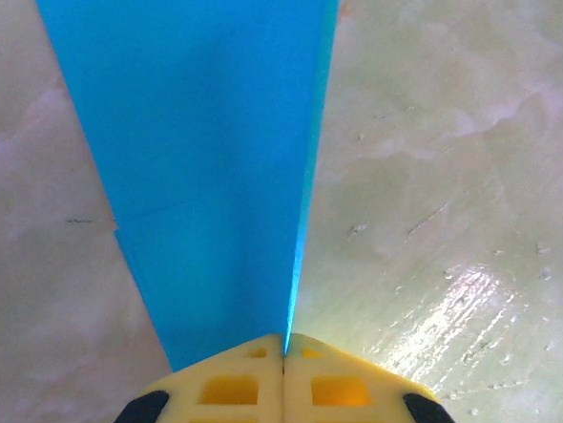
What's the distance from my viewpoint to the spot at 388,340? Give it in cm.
Somewhere near 10 cm.
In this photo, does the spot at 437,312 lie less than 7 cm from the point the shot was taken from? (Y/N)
N
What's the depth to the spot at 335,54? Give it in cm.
The spot at 335,54 sits about 11 cm away.
